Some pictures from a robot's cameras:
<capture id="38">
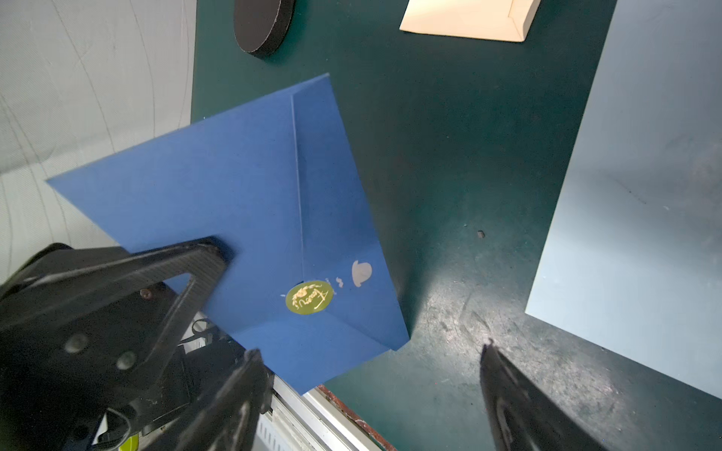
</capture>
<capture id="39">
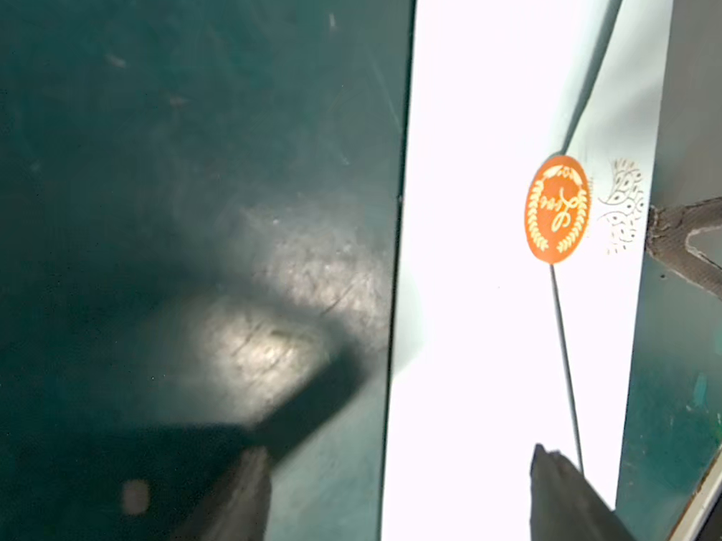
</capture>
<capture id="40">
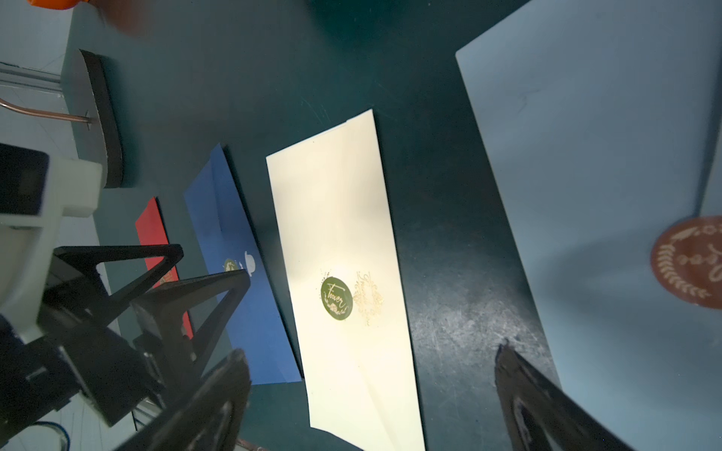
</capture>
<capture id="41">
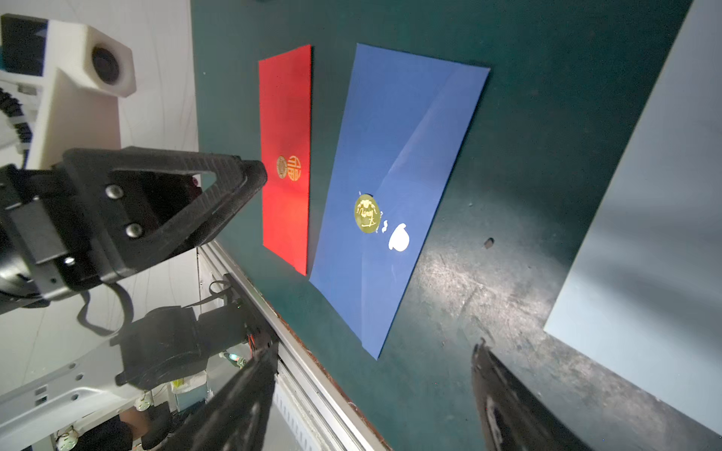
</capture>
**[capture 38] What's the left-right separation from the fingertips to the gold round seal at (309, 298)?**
4.1 centimetres left

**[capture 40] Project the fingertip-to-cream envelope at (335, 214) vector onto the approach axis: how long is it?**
9.9 centimetres

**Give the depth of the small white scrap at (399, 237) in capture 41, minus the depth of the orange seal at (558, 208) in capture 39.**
4.2 centimetres

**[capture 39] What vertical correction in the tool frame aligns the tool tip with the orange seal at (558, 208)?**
2.1 centimetres up

